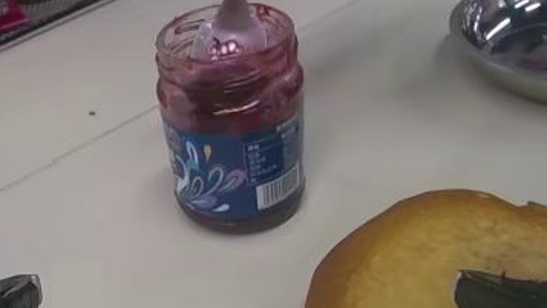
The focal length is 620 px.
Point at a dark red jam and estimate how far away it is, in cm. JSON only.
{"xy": [229, 101], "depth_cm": 21.9}
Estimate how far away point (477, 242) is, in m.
0.213
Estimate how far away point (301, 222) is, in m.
0.263
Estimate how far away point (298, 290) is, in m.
0.235
